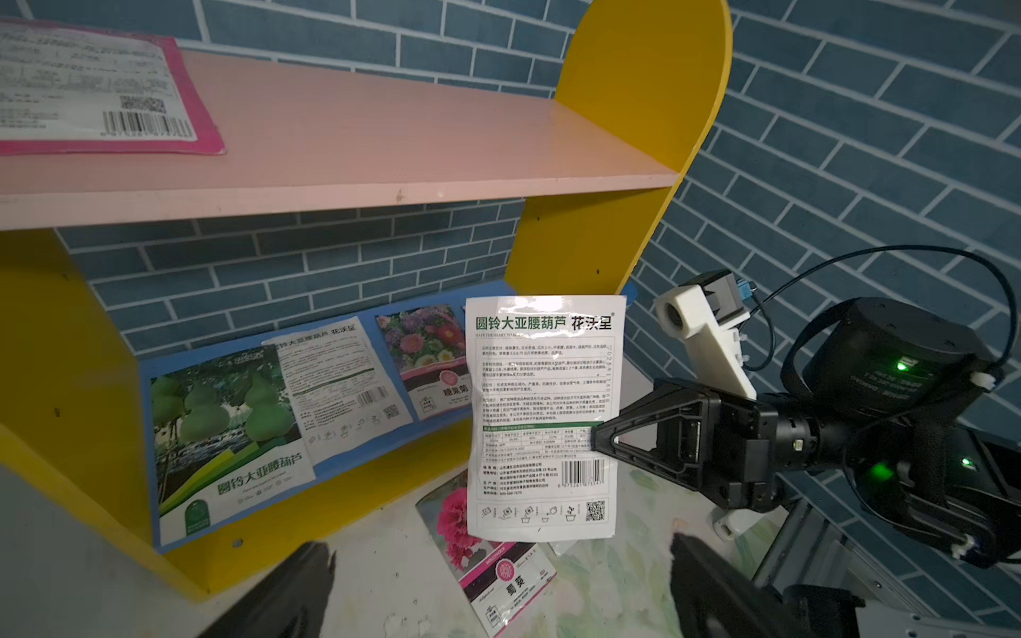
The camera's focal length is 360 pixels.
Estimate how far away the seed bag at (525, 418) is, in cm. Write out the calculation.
Actual span: about 10.0 cm
Edges: (473, 418), (610, 418)
Span in the image = 610 - 473 = 137 px
Depth = focal length * actual span / span in the image = 360 * 10.0 / 137 = 26.3 cm
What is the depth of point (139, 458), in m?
0.305
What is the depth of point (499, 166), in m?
0.253
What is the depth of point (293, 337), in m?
0.433
